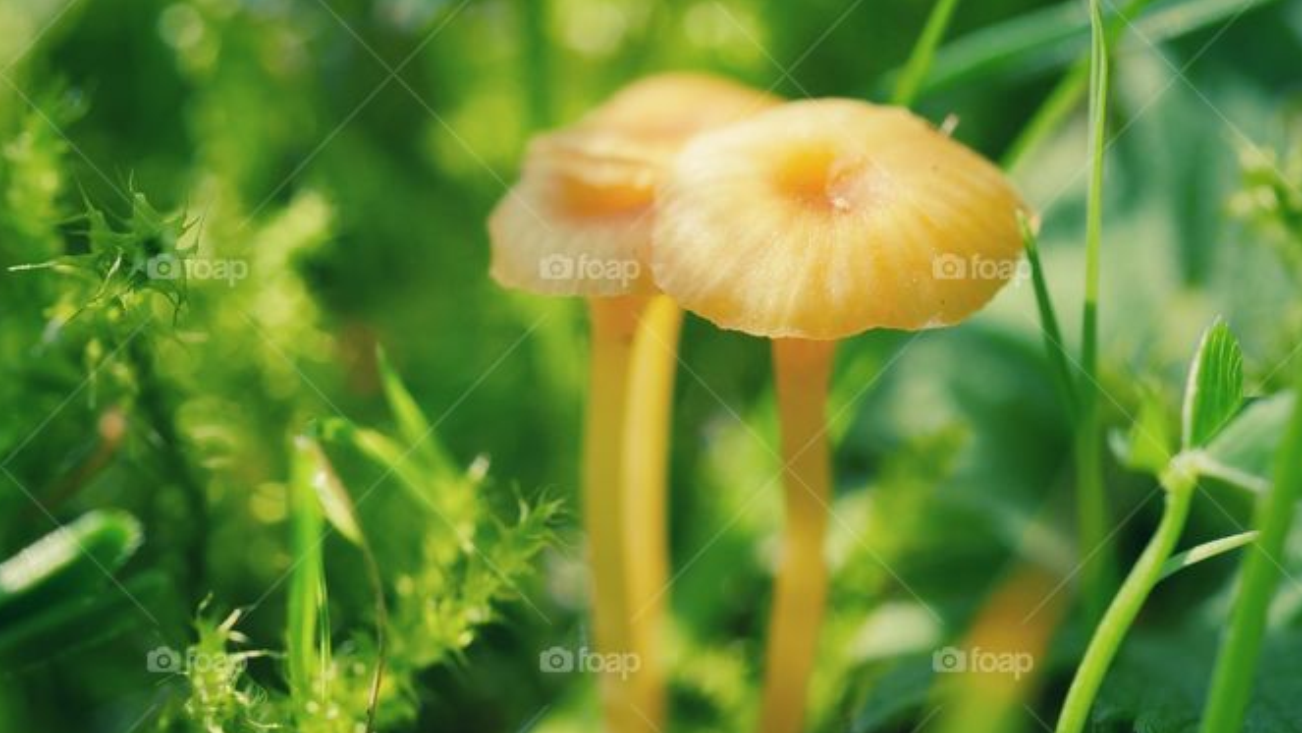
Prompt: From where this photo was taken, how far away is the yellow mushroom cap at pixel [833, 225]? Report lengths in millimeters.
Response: 58 mm

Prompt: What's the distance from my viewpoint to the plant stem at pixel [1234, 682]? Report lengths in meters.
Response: 0.053 m

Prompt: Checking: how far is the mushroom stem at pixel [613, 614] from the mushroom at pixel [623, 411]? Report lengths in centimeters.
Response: 0.8 cm

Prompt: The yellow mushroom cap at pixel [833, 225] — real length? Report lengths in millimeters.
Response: 11 mm

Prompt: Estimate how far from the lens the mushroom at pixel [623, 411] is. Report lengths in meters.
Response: 0.069 m

